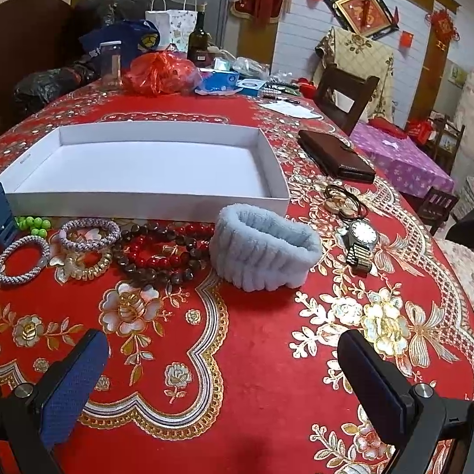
Is the grey fluffy scrunchie narrow enough to fit between gripper fingers that open to 1 inch? Write 1 for yes and 0 for no.
0
The shallow white tray near column 146, row 202 stays put; if you carried the dark wallet there, would you move it right or left across the image?
Left.
Which horizontal direction in the frame leads the shallow white tray near column 146, row 202 to the wristwatch?
Right.
